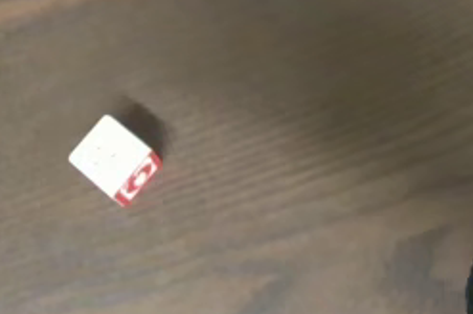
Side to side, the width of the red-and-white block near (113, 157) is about 0.038 meters.
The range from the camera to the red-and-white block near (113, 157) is 0.300 meters.
